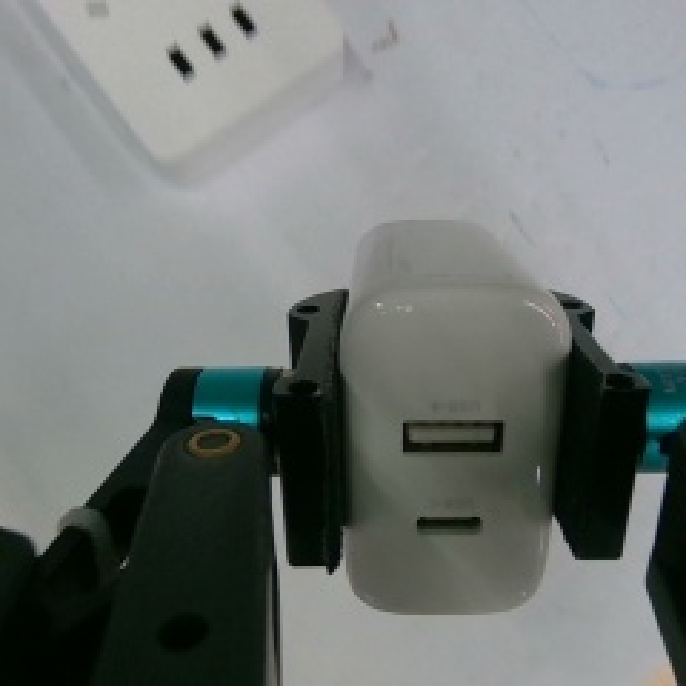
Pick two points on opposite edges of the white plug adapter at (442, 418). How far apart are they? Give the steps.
Real size ≈ 3.1 cm
Endpoints: (347, 418), (558, 418)
Size in pixels = 558 − 347 = 211 px
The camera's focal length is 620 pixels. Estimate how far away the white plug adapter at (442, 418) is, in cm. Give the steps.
Distance from the camera = focal length × real size / size in pixels = 620 × 3.1 / 211 = 9.1 cm
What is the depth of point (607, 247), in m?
0.263
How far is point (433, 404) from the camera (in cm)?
8.9
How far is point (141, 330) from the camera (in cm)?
24.6
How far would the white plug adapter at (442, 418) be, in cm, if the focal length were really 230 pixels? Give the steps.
Distance from the camera = focal length × real size / size in pixels = 230 × 3.1 / 211 = 3.4 cm
